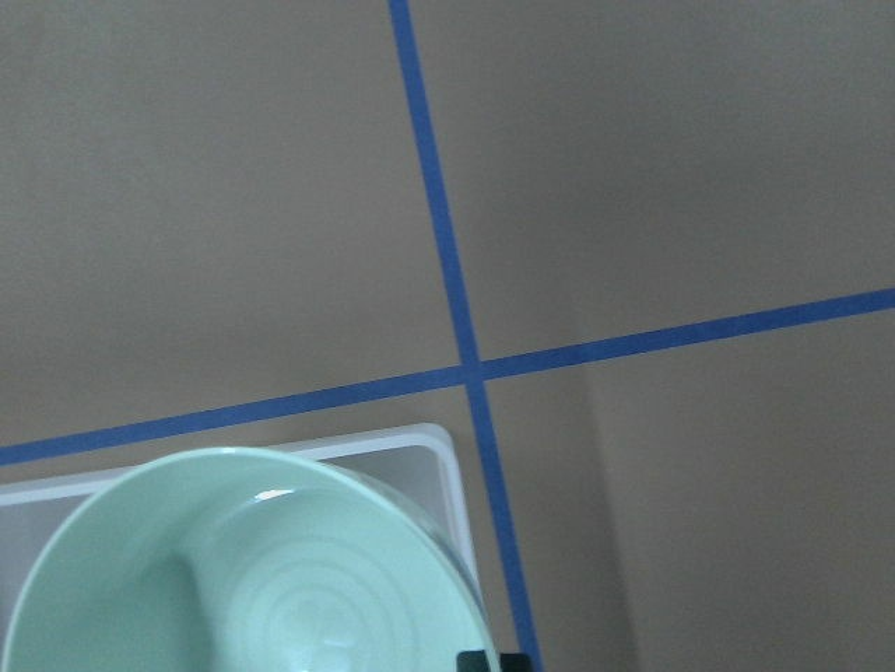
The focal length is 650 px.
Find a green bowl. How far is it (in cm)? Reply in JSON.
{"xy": [221, 559], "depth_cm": 21.1}
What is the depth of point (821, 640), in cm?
32.1
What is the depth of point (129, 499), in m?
0.183
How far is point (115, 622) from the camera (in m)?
0.193
